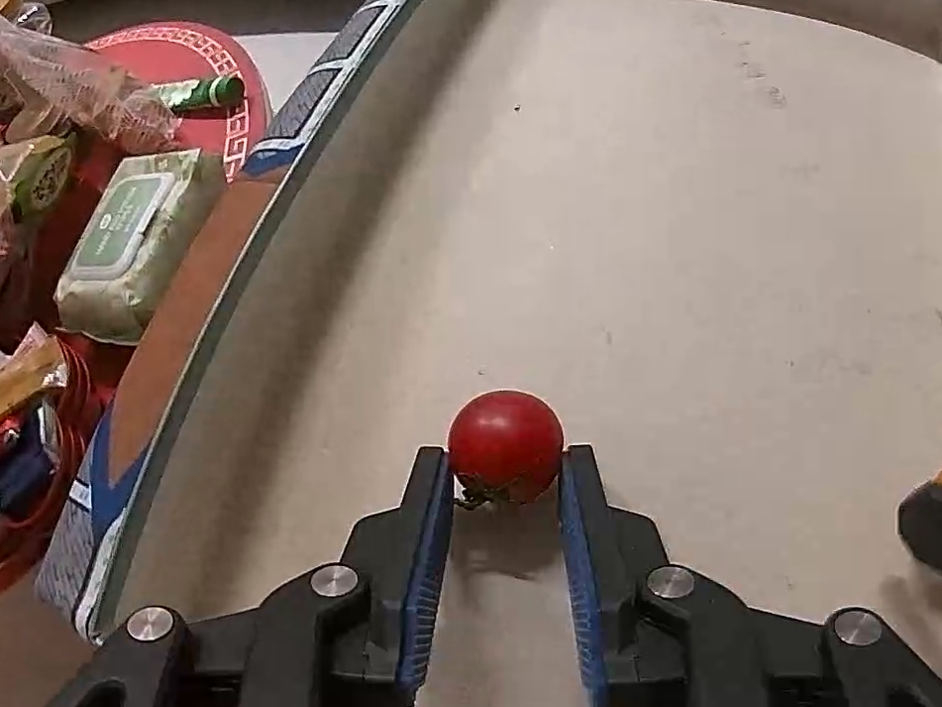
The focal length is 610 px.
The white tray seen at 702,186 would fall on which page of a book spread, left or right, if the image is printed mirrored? Left.
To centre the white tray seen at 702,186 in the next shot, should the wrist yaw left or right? Right.
